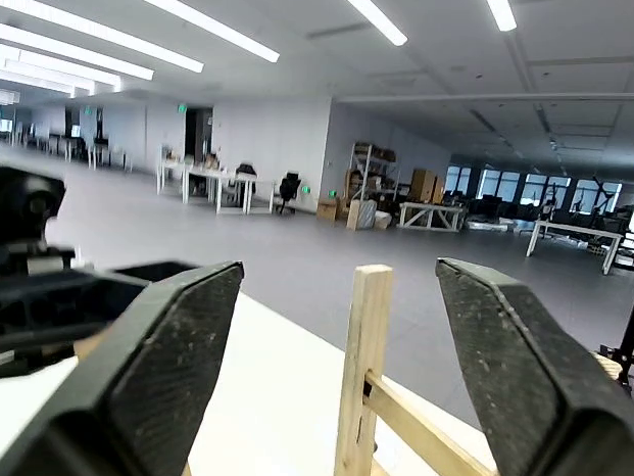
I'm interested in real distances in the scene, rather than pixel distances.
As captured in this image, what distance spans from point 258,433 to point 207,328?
0.35 m

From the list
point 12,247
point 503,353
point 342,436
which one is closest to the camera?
point 503,353

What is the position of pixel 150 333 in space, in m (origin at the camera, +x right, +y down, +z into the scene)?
(-0.031, 0.018, 0.060)

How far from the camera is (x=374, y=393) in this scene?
21.9cm

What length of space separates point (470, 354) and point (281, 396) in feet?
1.34

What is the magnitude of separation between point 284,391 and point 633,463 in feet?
1.47

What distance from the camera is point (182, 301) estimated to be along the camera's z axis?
70mm

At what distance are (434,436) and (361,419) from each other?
0.226 ft

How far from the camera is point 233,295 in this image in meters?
0.10

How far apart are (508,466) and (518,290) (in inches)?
1.43

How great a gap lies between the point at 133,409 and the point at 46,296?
0.345ft

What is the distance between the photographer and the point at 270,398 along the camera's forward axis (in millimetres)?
419

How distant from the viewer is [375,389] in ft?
0.72

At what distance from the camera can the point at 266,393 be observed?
427 mm

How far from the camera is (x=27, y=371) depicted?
0.14 meters

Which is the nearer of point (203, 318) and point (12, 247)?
point (203, 318)

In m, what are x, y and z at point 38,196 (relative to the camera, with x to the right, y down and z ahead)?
(-0.155, -0.023, 0.181)

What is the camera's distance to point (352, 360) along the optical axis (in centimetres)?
23.1

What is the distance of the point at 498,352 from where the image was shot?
6.3 cm

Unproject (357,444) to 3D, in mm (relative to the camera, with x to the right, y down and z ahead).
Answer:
(33, 170, 246)

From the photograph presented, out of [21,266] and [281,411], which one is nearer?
[21,266]

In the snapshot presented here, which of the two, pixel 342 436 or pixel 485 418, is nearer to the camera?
pixel 485 418

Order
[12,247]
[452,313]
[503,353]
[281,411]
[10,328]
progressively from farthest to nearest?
[281,411]
[12,247]
[10,328]
[452,313]
[503,353]
